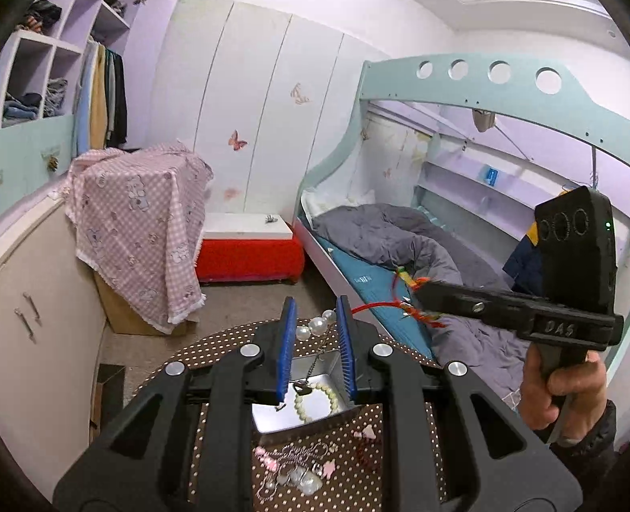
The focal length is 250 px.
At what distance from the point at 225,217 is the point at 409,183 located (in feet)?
5.31

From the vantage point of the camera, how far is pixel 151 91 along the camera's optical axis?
960 mm

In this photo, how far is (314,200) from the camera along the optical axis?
66.65 inches

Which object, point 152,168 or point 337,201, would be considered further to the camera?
point 337,201

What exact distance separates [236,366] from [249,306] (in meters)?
1.45

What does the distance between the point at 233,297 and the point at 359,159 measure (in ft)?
4.43

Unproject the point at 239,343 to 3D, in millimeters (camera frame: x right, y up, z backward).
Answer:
(-123, -144, -376)

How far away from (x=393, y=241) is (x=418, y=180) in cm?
115.6

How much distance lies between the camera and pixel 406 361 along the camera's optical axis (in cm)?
6.9

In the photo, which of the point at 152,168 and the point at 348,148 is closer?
the point at 152,168

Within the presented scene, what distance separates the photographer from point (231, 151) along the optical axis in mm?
1416

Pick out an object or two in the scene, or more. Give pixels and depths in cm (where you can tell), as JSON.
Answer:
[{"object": "pink checked cloth", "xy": [135, 227], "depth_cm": 74.0}, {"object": "bunk bed", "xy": [378, 288], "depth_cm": 114.2}, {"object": "pale bead bracelet", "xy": [315, 401]}, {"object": "pearl pendant chain", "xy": [317, 327]}, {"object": "grey metal box", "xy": [271, 419], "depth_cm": 27.2}]

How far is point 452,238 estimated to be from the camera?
1.44 meters

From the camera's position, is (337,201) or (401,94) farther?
(337,201)

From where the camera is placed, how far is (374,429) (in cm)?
28.3

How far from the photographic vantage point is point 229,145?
1.39m

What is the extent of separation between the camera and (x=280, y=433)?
0.708 ft

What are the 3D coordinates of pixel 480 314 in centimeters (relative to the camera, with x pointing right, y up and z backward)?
(9.6, -3.5, -11.8)
